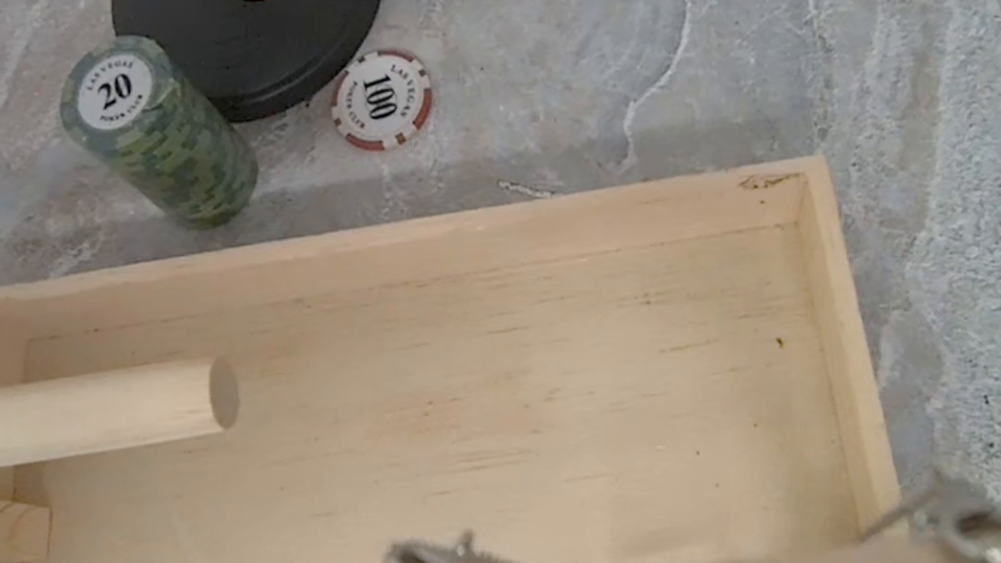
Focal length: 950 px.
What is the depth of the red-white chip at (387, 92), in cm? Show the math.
Real span ≈ 4.1 cm
Edges: (348, 140), (417, 57)
Span in the image = √((417 - 348)² + (140 - 57)²) = 108 px
Depth = focal length × real span / span in the image = 950 × 4.1 / 108 = 36.1 cm
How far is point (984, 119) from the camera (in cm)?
33.4
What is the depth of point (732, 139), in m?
0.347
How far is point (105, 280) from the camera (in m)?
0.341
